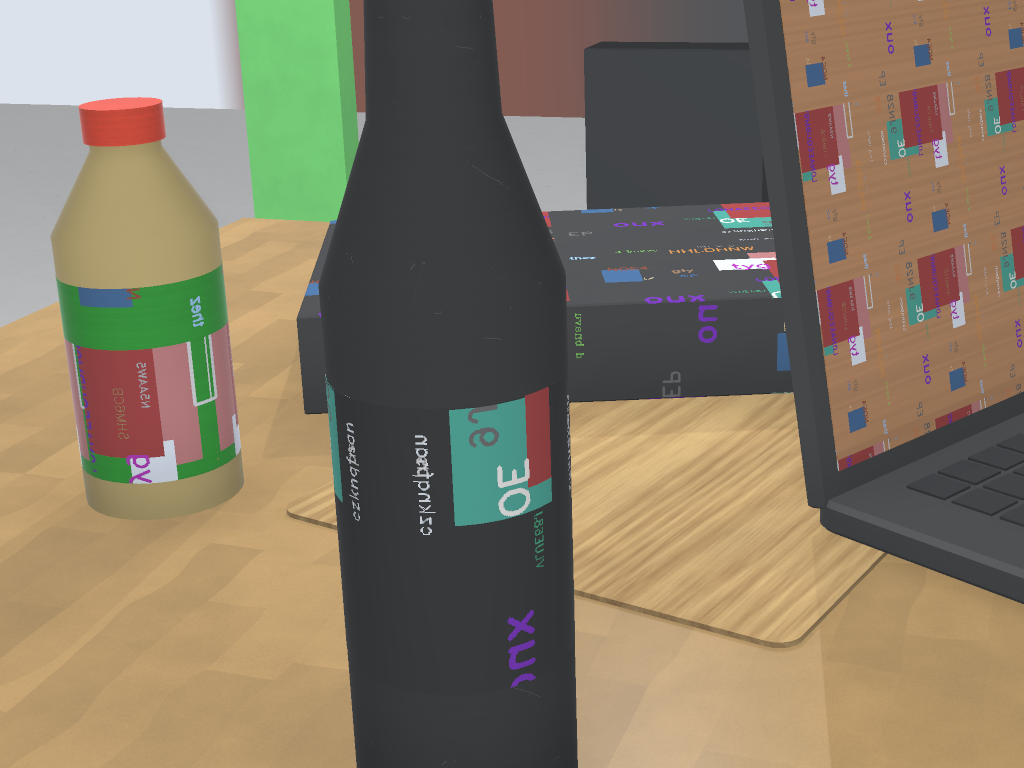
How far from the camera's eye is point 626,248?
0.76 metres

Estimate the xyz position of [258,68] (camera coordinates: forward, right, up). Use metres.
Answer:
(2.408, -0.398, 0.495)

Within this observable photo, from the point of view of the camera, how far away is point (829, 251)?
53.7cm

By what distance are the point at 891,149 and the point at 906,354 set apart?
7.5 centimetres

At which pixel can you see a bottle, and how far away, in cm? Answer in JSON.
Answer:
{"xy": [145, 324], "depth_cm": 55.8}

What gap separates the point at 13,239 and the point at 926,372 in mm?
3641

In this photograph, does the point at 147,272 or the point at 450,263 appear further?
the point at 147,272

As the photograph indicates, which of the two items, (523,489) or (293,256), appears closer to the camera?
(523,489)

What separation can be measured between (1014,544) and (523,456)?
21.9 centimetres

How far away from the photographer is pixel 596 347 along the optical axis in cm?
67.4

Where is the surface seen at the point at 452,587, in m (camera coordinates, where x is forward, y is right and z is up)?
(0.367, -0.014, -0.049)

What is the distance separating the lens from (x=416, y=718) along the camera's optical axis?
1.250ft

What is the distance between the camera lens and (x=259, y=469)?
627 mm

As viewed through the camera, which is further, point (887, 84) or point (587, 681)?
point (887, 84)

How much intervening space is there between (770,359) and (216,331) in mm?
247

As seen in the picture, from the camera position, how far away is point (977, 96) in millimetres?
588

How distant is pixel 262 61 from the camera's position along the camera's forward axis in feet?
7.88

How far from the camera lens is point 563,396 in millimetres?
372
